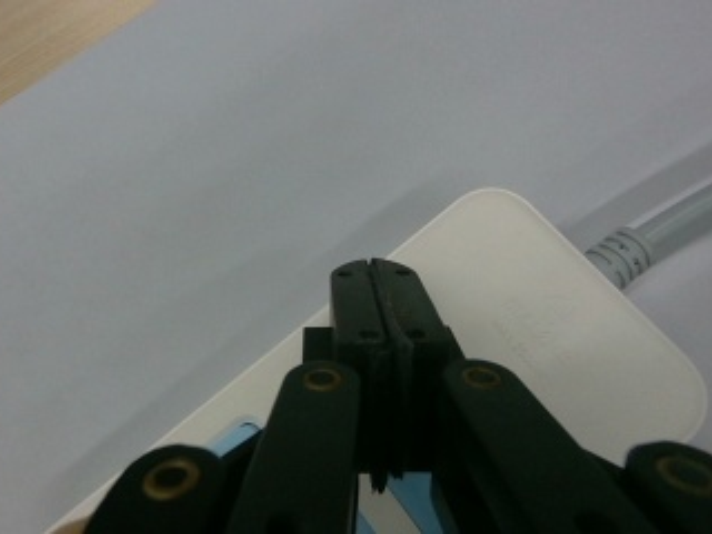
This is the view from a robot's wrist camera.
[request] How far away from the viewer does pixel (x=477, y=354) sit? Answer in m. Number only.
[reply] 0.112
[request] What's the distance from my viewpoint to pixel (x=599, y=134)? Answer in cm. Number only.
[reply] 15.6
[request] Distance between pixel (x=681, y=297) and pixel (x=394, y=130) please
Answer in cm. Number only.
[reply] 9.9
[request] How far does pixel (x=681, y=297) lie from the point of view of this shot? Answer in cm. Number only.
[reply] 14.2
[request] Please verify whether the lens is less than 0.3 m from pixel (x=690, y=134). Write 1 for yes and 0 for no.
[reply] 1
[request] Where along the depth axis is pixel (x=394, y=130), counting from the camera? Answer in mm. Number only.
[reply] 163
